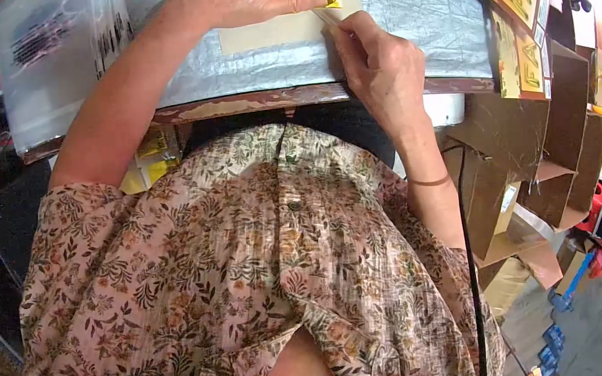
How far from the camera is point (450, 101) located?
2.971ft

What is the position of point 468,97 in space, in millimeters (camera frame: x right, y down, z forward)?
(667, -332, 885)

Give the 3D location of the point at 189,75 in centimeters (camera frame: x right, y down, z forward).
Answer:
(-12.0, -12.2, 26.3)

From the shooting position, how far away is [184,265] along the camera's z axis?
7.62 inches

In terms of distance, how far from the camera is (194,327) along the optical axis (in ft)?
0.528

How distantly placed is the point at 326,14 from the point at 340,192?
0.200m

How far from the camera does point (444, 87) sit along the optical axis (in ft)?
0.969

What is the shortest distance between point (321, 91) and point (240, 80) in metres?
0.088

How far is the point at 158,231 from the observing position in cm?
21.0

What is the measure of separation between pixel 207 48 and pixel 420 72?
225mm

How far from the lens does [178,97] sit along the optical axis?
0.879 ft

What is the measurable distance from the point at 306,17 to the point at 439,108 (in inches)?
34.27

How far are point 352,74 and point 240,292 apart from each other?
0.727 ft

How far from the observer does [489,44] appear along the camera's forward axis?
0.946ft

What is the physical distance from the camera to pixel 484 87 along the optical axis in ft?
0.988

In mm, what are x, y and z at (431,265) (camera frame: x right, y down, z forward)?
(153, 91, 285)

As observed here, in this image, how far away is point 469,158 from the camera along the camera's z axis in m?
0.944

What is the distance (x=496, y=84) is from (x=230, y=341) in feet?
1.458
